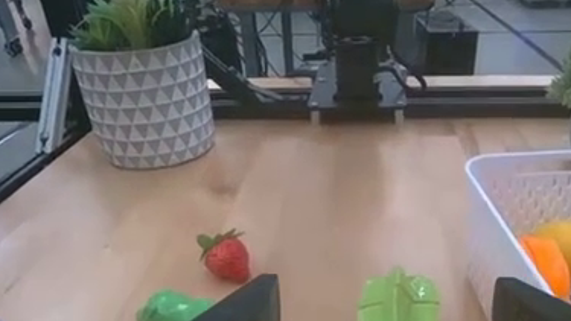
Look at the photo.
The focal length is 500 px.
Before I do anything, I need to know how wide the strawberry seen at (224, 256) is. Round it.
3 cm

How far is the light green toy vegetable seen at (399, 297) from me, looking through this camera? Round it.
29 cm

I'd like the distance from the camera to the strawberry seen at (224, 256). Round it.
36 cm

